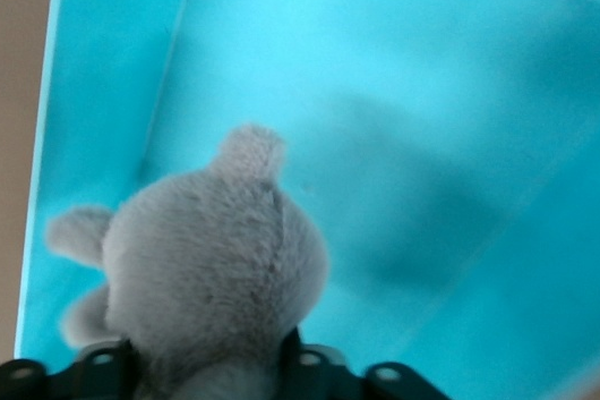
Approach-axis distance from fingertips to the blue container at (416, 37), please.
68 mm.
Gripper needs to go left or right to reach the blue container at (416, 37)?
Right.
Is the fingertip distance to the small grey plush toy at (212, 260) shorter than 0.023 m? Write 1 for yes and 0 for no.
0
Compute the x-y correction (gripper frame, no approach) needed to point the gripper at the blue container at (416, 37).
97 mm to the right, 125 mm up.
